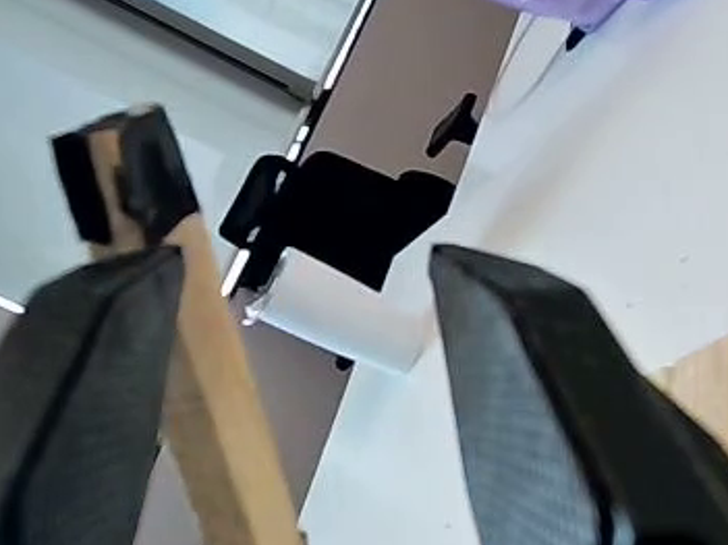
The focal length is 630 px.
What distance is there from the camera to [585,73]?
0.613 m

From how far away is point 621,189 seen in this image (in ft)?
1.463

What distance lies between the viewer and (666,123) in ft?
1.427

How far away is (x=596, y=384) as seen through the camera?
0.221 feet

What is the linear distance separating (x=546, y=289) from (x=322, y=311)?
561 mm

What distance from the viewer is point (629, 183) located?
44.2 centimetres

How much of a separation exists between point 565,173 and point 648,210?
14.8cm

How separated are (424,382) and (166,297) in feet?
1.816

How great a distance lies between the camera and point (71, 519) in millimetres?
61

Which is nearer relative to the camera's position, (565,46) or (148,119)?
(148,119)

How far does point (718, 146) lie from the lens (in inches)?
14.54

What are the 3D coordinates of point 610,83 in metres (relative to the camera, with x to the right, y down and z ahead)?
(0.205, -0.159, 0.550)

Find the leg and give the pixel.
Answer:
[218, 398]

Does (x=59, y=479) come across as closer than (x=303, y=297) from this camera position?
Yes

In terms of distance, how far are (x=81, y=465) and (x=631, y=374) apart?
0.188ft

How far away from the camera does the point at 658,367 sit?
1.082ft

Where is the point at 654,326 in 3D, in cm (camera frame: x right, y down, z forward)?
(14.8, 2.7, 34.8)

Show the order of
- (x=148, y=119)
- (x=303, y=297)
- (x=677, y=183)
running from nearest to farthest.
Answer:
(x=148, y=119) → (x=677, y=183) → (x=303, y=297)
